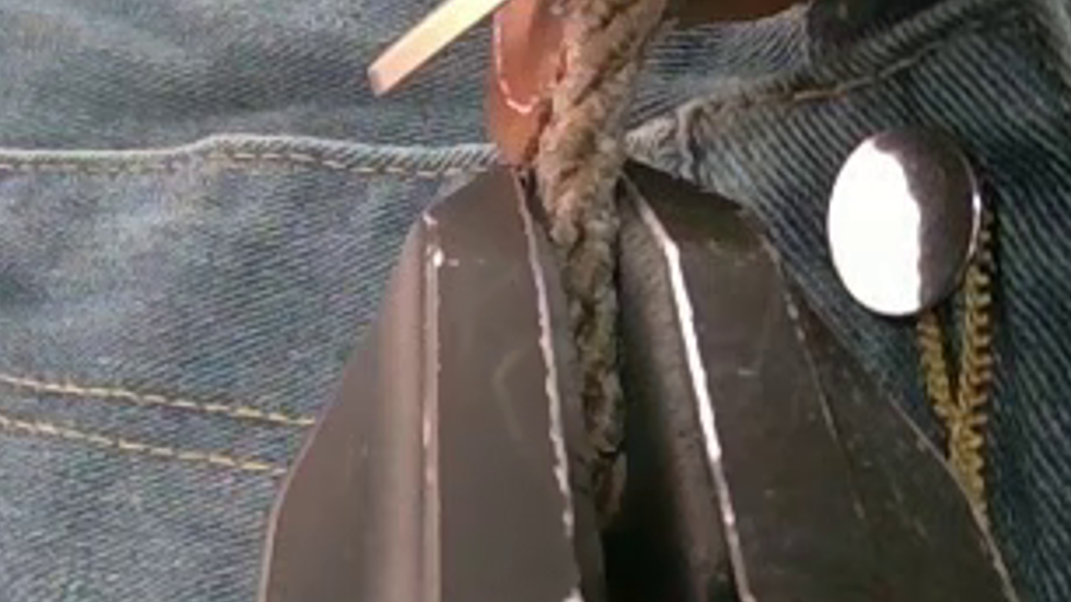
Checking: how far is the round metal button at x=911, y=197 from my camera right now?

The round metal button at x=911, y=197 sits about 0.112 metres away.

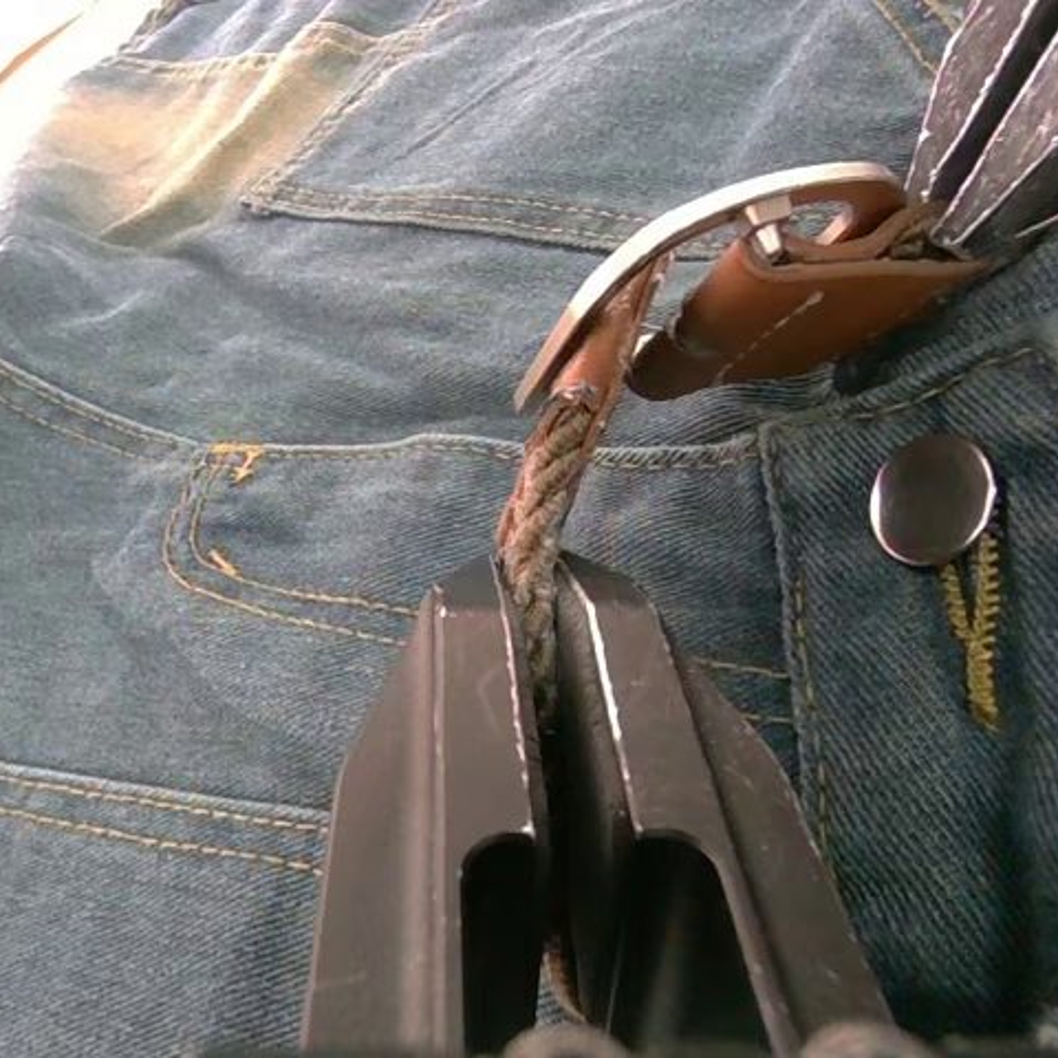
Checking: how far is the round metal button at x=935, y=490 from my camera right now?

The round metal button at x=935, y=490 sits about 0.098 metres away.

